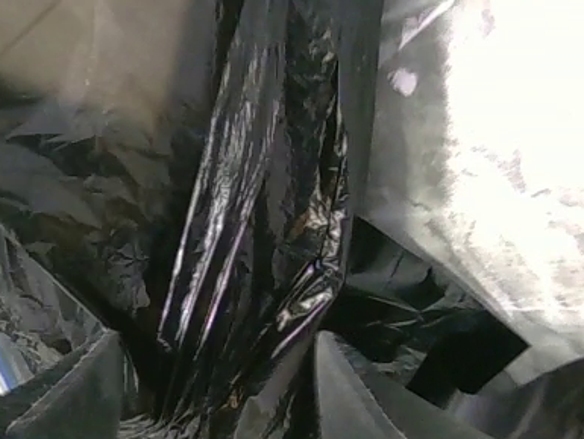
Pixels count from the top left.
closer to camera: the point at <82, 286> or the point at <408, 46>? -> The point at <82, 286>.
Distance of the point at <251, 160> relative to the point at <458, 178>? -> 6.0 cm.
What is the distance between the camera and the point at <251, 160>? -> 13.4 cm.
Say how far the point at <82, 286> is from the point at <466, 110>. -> 10.4 cm.
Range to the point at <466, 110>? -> 15.8 cm.
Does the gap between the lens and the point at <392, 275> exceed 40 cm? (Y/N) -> N.
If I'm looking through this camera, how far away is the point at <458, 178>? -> 16.3 cm.
